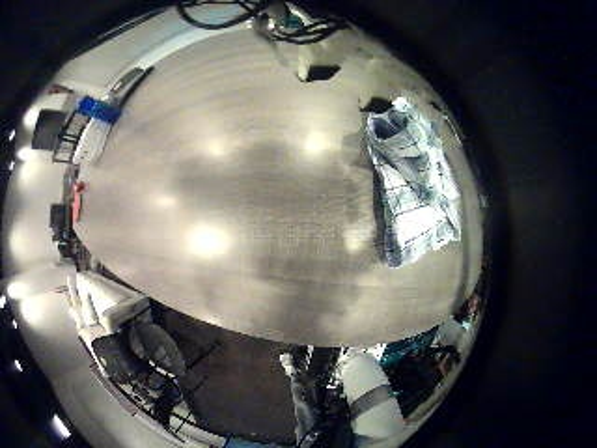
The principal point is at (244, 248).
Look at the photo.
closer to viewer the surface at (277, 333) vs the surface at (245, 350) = The surface at (277, 333)
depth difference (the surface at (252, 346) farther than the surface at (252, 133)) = 88.5 centimetres
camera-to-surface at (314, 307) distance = 16.5 centimetres
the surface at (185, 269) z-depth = 21.6 centimetres
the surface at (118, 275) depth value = 28.9 centimetres
